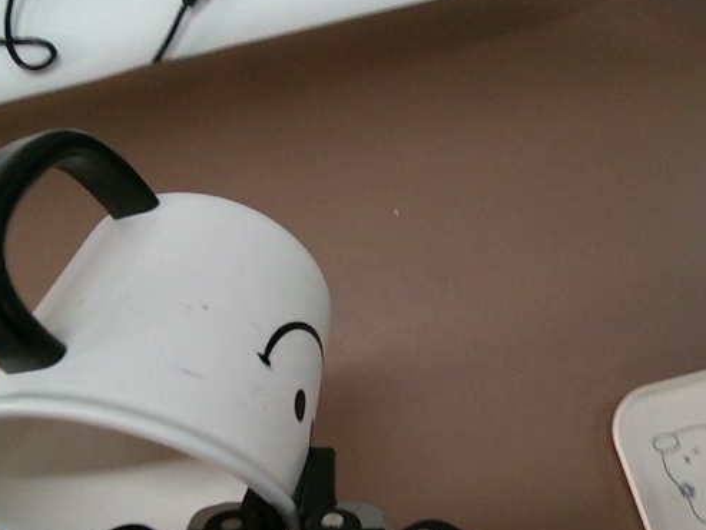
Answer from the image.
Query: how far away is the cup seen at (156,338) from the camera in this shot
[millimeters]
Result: Approx. 120 millimeters.
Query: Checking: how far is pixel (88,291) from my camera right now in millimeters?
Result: Approx. 132 millimeters.
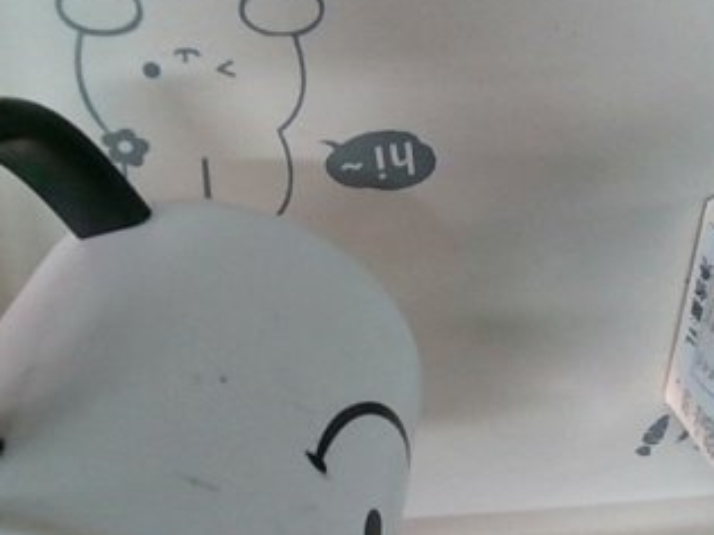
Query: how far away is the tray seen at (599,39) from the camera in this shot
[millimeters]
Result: Approx. 218 millimeters.
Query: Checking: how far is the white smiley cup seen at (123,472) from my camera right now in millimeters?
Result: Approx. 118 millimeters.
